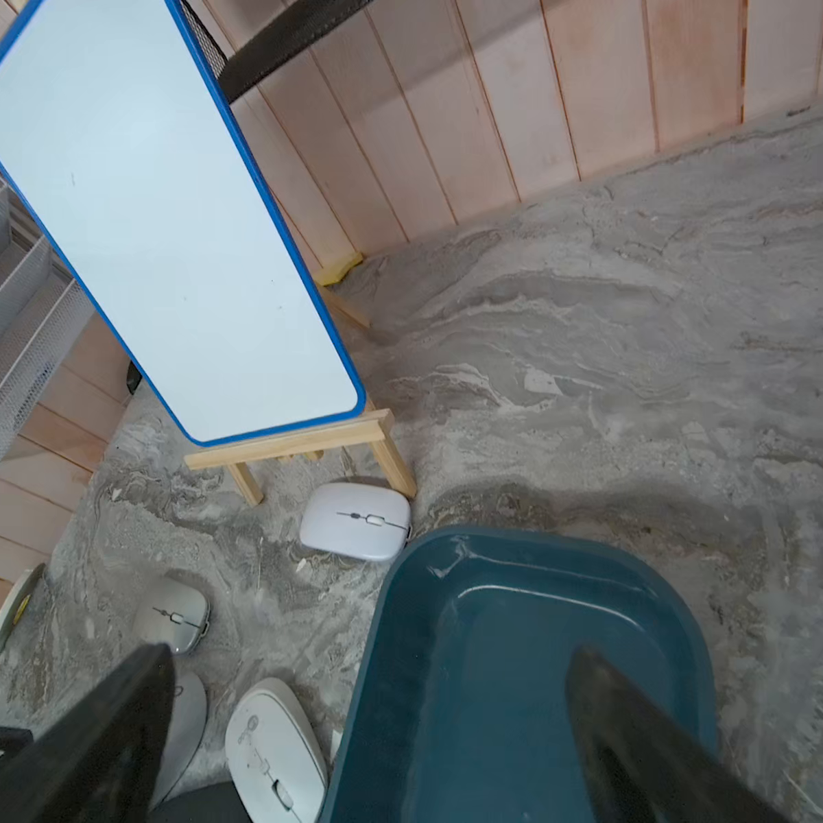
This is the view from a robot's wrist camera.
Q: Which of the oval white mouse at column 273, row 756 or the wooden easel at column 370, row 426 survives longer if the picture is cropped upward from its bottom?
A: the wooden easel
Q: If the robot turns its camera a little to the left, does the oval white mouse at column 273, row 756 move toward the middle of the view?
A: yes
